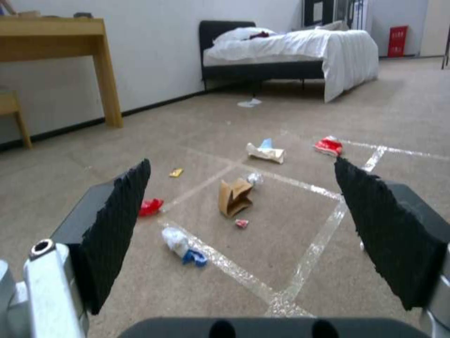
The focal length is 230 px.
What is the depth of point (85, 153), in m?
1.772
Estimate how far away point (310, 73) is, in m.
2.478
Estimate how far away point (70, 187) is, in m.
1.289
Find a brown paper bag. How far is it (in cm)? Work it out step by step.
Pixel: (233, 200)
Edges: (218, 197), (248, 197)
Size in the image = 248 - 218 = 30 px
True size ≈ 12.9 cm
Distance = focal length * true size / size in the image = 230 * 12.9 / 30 = 98.9 cm
